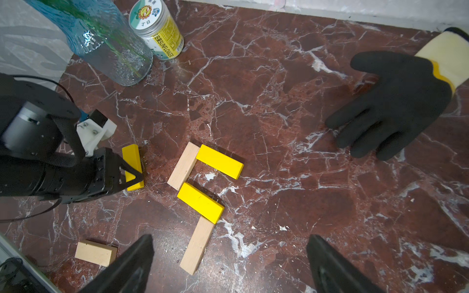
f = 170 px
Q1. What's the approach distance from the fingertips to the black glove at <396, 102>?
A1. 199 millimeters

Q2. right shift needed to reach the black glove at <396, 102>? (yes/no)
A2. yes

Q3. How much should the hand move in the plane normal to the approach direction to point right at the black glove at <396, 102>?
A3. right by 259 millimeters; up by 32 millimeters

